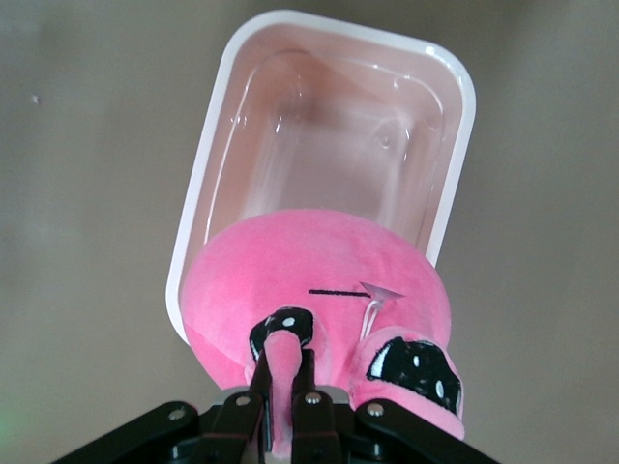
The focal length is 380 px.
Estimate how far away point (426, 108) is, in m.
0.412
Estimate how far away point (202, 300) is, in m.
0.226
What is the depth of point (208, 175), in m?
0.358
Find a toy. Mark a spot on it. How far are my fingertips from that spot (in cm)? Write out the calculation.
Where the fingertips would meet: pixel (287, 369), depth ~ 16.4 cm
Toy: pixel (323, 280), depth ~ 21.2 cm
Ahead = object depth - fingertip depth = 21.2 - 16.4 = 4.8 cm
Right of the fingertips ~ 1.7 cm
Down from the fingertips ~ -3.3 cm
Total distance = sqrt(ahead**2 + right**2 + down**2) = sqrt(4.8**2 + 1.7**2 + (-3.3)**2) = 6.1 cm
